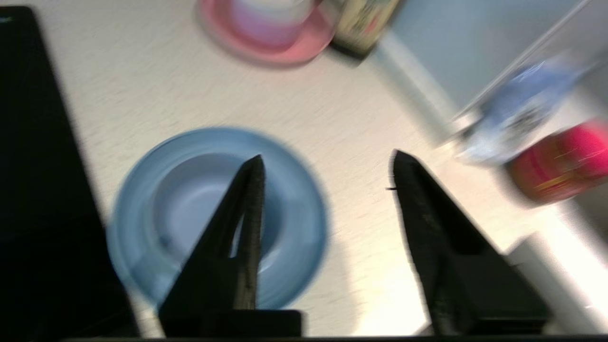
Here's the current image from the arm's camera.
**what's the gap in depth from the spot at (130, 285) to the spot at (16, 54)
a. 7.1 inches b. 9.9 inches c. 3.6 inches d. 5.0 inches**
c

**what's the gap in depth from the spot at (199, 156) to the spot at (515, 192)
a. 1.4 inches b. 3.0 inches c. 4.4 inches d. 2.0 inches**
c

